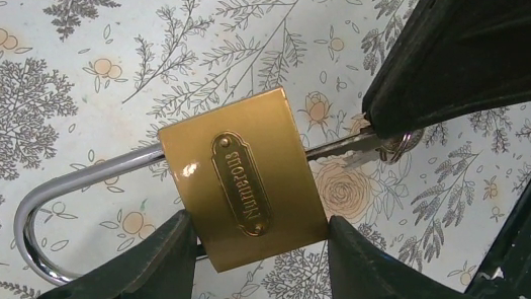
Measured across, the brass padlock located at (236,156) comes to 4.4 centimetres.
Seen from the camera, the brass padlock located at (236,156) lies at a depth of 13.2 centimetres.
